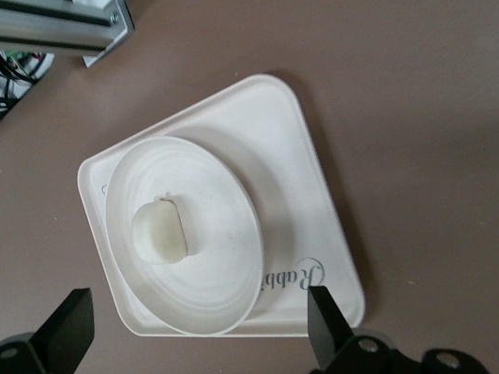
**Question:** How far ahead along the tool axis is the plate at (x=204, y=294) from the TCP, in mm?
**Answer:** 199

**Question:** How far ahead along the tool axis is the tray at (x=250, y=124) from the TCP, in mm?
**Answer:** 156

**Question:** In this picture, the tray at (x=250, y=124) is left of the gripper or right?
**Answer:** right

